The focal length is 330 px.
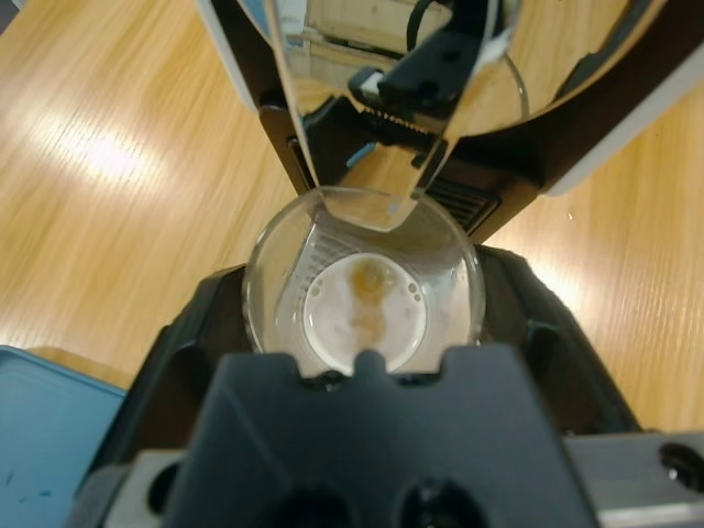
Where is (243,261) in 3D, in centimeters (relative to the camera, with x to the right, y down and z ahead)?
(-7.4, -1.5, 20.9)

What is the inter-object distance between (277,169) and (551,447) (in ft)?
0.72

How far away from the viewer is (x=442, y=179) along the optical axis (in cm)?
9.7

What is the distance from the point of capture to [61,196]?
8.58 inches

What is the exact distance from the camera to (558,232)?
0.21m

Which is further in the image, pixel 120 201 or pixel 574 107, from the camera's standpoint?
pixel 120 201

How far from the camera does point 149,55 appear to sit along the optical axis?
0.797 feet

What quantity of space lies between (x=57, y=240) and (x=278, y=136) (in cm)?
20.4

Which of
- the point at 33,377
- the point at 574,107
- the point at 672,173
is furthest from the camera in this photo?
the point at 672,173

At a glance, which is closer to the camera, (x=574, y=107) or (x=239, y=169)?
(x=574, y=107)

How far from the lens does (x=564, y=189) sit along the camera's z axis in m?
0.09

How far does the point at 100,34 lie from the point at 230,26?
0.28m

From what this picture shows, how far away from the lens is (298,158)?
0.369 feet

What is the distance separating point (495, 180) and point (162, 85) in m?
0.26

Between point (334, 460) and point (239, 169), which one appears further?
point (239, 169)

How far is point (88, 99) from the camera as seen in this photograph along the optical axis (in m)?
0.23

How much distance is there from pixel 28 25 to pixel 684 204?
527mm

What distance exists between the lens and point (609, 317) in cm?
20.2

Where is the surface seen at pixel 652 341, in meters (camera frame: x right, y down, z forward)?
(0.181, 0.035, 0.198)

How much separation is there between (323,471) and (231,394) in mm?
20

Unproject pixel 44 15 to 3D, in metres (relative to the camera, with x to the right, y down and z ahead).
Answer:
(-0.264, -0.226, 0.253)

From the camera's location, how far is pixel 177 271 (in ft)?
0.68

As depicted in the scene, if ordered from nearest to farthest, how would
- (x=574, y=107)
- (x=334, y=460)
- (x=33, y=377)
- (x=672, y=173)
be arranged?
(x=334, y=460) → (x=574, y=107) → (x=33, y=377) → (x=672, y=173)
